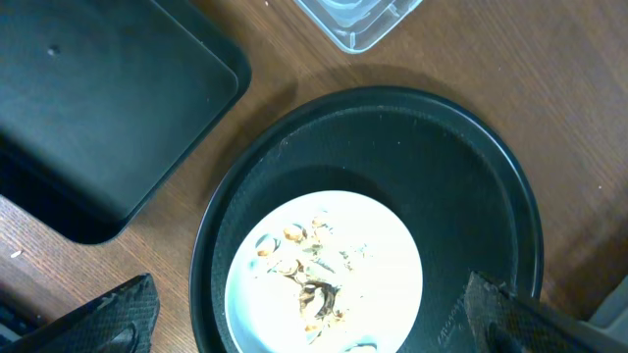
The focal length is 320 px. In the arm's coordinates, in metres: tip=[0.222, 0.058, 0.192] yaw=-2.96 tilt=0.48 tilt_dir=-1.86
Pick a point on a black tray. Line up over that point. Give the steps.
Black tray: pixel (125, 75)
Where the gripper would land: (262, 207)
Error right in the image ~ -0.114 m
Error up in the image ~ 0.111 m
Image right, in the arm's axes = (cos(yaw), sin(yaw)) = (cos(-2.96), sin(-2.96)) = (-0.984, -0.181)
Image up, in the arm's axes = (-sin(yaw), cos(yaw)) = (0.181, -0.984)
Move = error right * image right + error up * image up = -0.114 * (-0.984, -0.181) + 0.111 * (0.181, -0.984) = (0.132, -0.089) m
New position = tip + move = (0.222, 0.058) + (0.132, -0.089) = (0.354, -0.031) m
Length of the move = sqrt(0.132**2 + (-0.089)**2) = 0.159 m
Lined up before moving (within 0.02 m)? 0.159 >= 0.02, so no
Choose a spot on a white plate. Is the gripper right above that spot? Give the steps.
White plate: pixel (265, 324)
Where the gripper would land: (262, 207)
Error right in the image ~ 0.003 m
Error up in the image ~ -0.109 m
Image right, in the arm's axes = (cos(yaw), sin(yaw)) = (cos(-2.96), sin(-2.96)) = (-0.984, -0.181)
Image up, in the arm's axes = (-sin(yaw), cos(yaw)) = (0.181, -0.984)
Move = error right * image right + error up * image up = 0.003 * (-0.984, -0.181) + (-0.109) * (0.181, -0.984) = (-0.023, 0.107) m
New position = tip + move = (0.222, 0.058) + (-0.023, 0.107) = (0.199, 0.165) m
Length of the move = sqrt((-0.023)**2 + 0.107**2) = 0.109 m
Lined up (within 0.02 m)? 0.109 >= 0.02, so no
